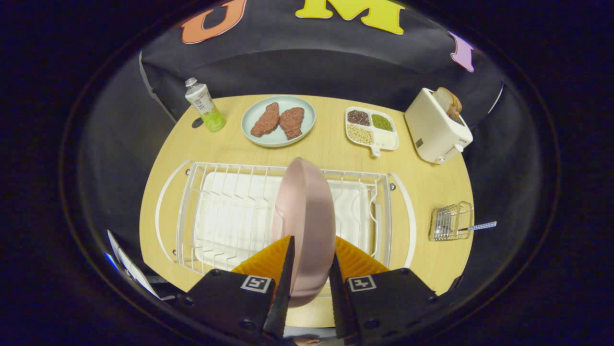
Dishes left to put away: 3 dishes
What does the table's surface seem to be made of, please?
Light-coloured wood or wood laminate

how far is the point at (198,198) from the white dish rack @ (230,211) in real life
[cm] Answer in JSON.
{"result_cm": 10.7}

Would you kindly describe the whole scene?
A light wooden table stands in front of a dark backdrop with colourful letters on it. On the table are a white rack, a plate with two brown pieces that look like meat, a divided dish of small beans or grains, a toaster with bread, a bottle and a small wire basket. A gripper reaches in from the bottom of the view.

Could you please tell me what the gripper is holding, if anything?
The gripper is holding a pink, rounded dish that looks like a bowl or plate turned on its side.

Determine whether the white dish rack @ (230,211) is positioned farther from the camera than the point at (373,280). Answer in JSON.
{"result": true}

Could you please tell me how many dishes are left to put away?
There are 3 dishes left to put away.

